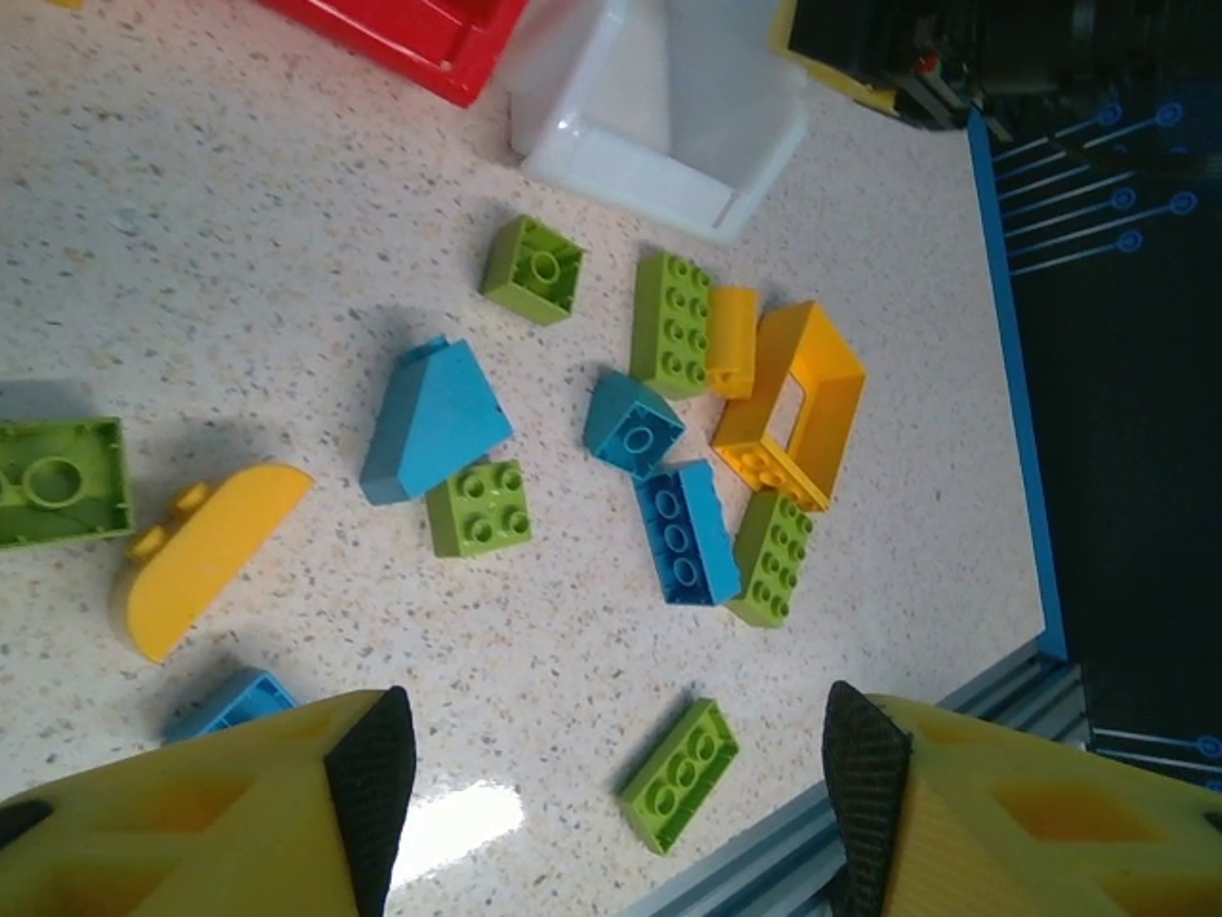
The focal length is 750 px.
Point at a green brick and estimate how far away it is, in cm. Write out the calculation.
Pixel: (58, 480)
Endpoints: (63, 420), (67, 540)
Size in pixels = sqrt((67 - 63)^2 + (540 - 420)^2) = 120 px
Actual size ≈ 3.1 cm
Distance from the camera = focal length * actual size / size in pixels = 750 * 3.1 / 120 = 19.4 cm
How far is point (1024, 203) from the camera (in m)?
0.68
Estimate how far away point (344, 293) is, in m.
0.27
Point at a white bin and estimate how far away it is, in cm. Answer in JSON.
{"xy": [659, 106], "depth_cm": 38.9}
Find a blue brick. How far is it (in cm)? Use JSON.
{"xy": [226, 702], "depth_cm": 20.9}
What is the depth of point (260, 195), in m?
0.25
